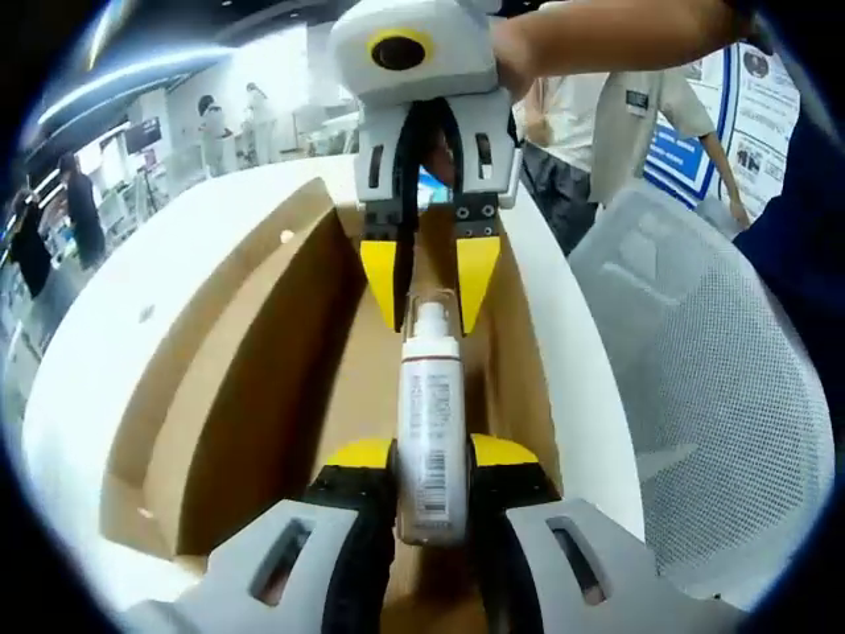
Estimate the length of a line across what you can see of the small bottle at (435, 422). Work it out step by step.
Actual size ~ 2.6 cm
Opposite edges: (399, 422), (464, 422)
Size in pixels = 464 - 399 = 65 px
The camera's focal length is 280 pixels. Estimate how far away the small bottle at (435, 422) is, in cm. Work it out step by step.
Depth = focal length * actual size / size in pixels = 280 * 2.6 / 65 = 11.2 cm
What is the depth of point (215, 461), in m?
0.089
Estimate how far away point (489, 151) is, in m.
0.117
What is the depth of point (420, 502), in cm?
8.6
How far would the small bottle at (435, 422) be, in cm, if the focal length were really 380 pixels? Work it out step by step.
Depth = focal length * actual size / size in pixels = 380 * 2.6 / 65 = 15.2 cm
